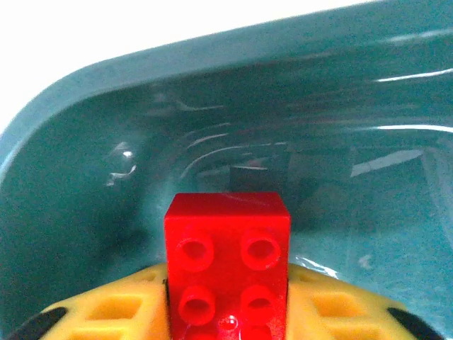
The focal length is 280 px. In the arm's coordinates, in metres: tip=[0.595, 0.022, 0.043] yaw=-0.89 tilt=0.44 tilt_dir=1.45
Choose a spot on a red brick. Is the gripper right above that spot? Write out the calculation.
Red brick: at (226, 265)
Where the gripper would land: (228, 278)
Error right in the picture ≈ 0.005 m
Error up in the picture ≈ 0.013 m
Picture right, in the arm's axes = (cos(yaw), sin(yaw)) = (cos(-0.89), sin(-0.89)) = (0.629, -0.777)
Picture up, in the arm's axes = (-sin(yaw), cos(yaw)) = (0.777, 0.629)
Move = error right × picture right + error up × picture up = 0.005 × (0.629, -0.777) + 0.013 × (0.777, 0.629) = (0.013, 0.004) m
Target = tip + move = (0.595, 0.022) + (0.013, 0.004) = (0.608, 0.026) m
Distance to move = √(0.013² + 0.004²) = 0.014 m
Lined up (within 0.02 m)? 0.014 < 0.02, so yes
